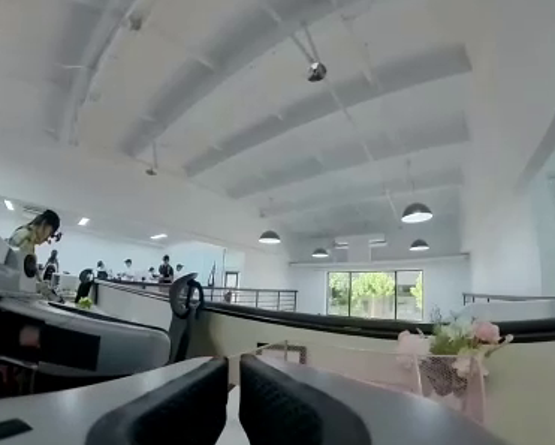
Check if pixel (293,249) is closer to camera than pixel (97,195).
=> No
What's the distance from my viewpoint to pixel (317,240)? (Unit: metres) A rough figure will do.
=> Roughly 6.5 m
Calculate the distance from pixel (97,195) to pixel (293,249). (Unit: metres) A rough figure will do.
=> Roughly 5.0 m
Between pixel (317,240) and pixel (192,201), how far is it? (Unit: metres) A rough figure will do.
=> Roughly 3.6 m
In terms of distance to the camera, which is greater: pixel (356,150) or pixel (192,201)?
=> Pixel (192,201)
